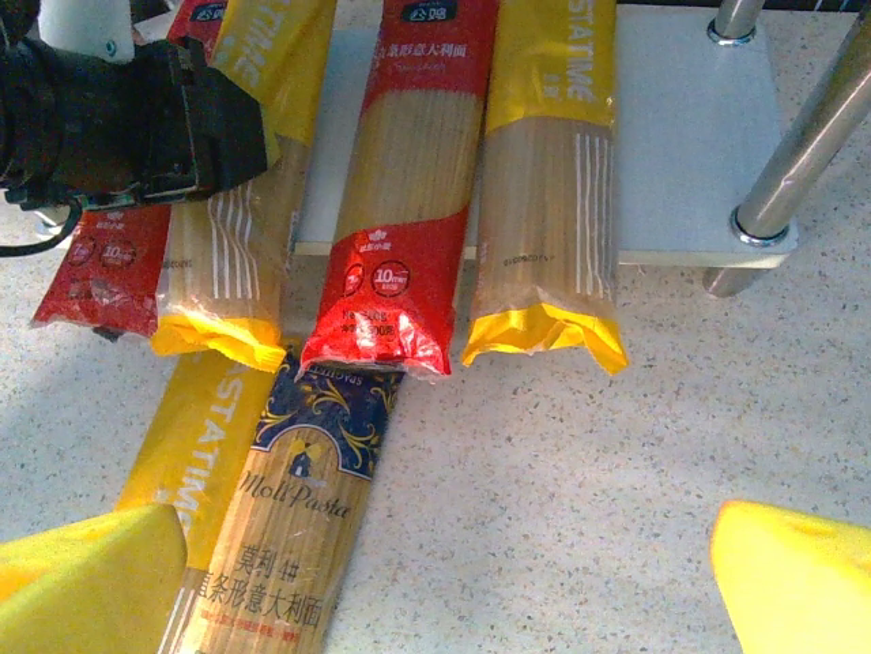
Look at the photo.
Q1. Check whether the end effector's approach axis comes within 3.8 cm of the yellow pack @ (546, 224). (yes/no)
A1. No

Q2. How far must I push the gripper forward so the fingertips line up with the yellow pack @ (546, 224), in cm? Digits only.
A2. 21.0

Q3. On which side, left or right, of the fingers is the red pack @ (385, 314)?
A3. left

Q4. How far am I from the metal leg @ (836, 108), measured at the fingertips, in cm? Digits only.
A4. 23.6

Q5. Report the distance the red pack @ (385, 314) lies ahead of the fingertips along the gripper's heading. [cm] Digits only.
A5. 18.2

